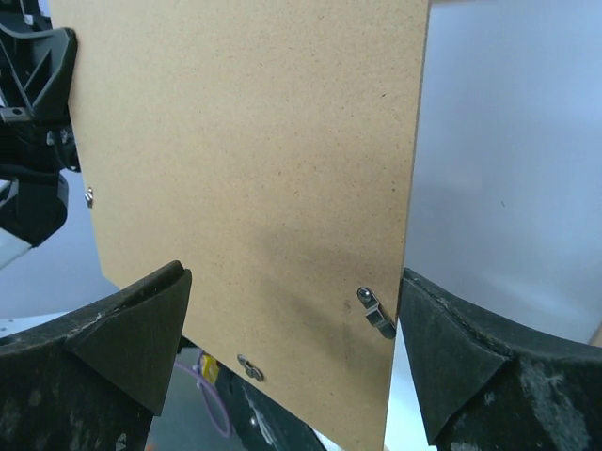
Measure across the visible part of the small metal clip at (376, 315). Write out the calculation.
Real span ≈ 2.2 cm
Edges: (358, 288), (392, 338)
Apparent span = √((392 − 358)² + (338 − 288)²) = 60 px
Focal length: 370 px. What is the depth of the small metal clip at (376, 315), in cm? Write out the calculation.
Depth = focal length × real span ÷ apparent span = 370 × 2.2 ÷ 60 = 13.6 cm
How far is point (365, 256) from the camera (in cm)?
13.8
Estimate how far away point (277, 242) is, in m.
0.169
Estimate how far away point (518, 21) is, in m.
0.298
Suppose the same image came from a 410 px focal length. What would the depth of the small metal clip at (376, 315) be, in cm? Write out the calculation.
Depth = focal length × real span ÷ apparent span = 410 × 2.2 ÷ 60 = 15.0 cm
